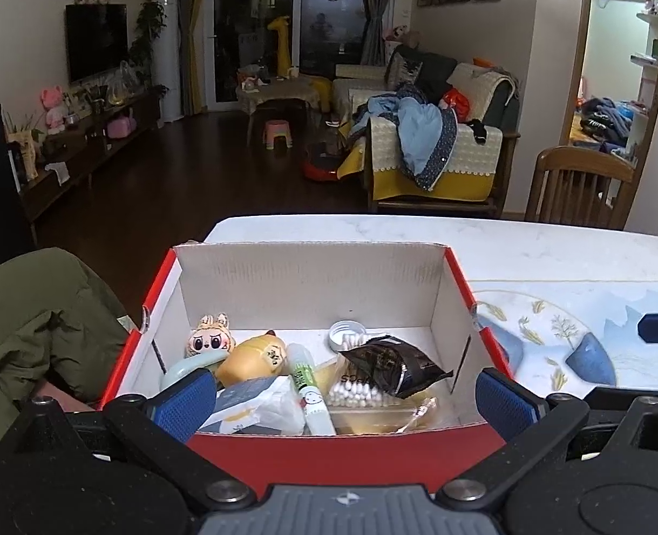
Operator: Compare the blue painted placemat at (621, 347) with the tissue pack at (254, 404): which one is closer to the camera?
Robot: The tissue pack
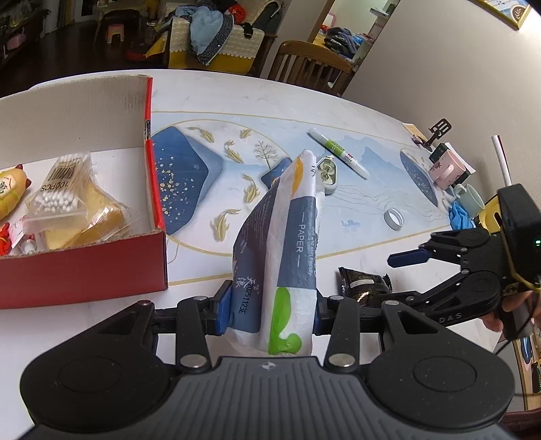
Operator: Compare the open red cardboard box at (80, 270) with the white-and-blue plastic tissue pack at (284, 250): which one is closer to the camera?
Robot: The white-and-blue plastic tissue pack
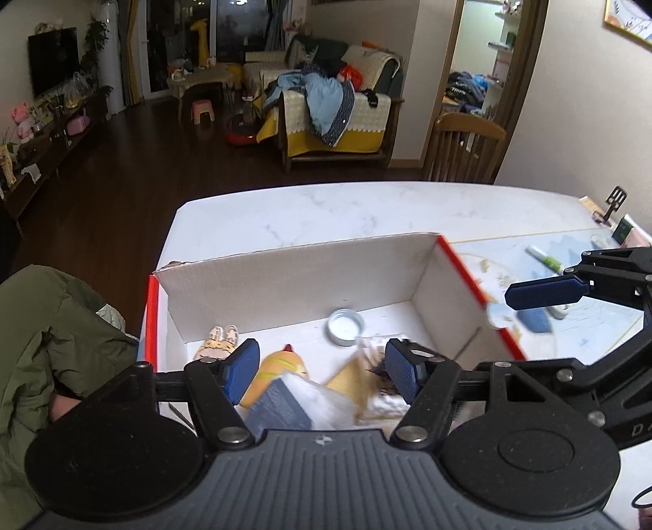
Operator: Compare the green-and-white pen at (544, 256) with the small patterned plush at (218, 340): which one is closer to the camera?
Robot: The small patterned plush
